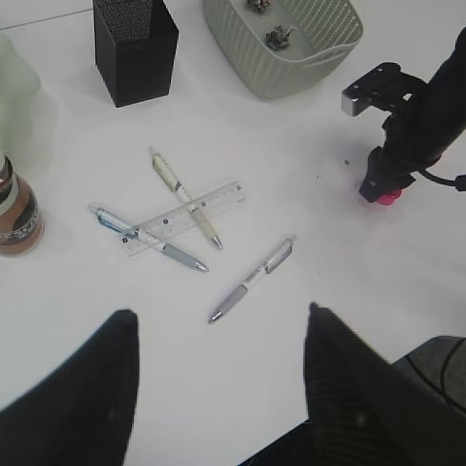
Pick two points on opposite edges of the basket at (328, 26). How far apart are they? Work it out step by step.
Actual size ~ 16.9 cm
Edge pixels: (221, 49), (352, 49)
Apparent size = 352 - 221 = 131 px
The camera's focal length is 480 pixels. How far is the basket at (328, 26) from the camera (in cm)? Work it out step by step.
Depth = focal length * actual size / apparent size = 480 * 16.9 / 131 = 61.9 cm
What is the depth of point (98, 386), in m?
0.09
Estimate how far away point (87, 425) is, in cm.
7.8
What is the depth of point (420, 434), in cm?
6.9
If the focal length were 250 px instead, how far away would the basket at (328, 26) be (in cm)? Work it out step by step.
Depth = focal length * actual size / apparent size = 250 * 16.9 / 131 = 32.3 cm
